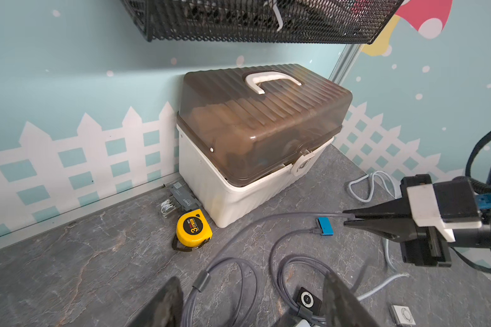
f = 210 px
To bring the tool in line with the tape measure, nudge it left.
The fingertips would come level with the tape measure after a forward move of 222 mm.
